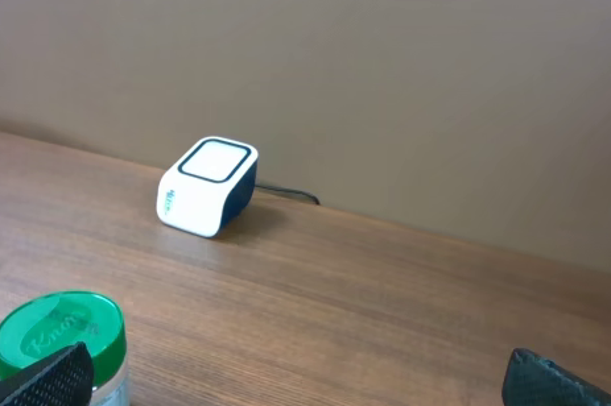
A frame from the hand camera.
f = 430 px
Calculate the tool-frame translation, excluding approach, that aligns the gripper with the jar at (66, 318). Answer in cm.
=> 13.5 cm left, then 8.8 cm down.
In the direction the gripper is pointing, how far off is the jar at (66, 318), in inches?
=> Around 4.9 in.
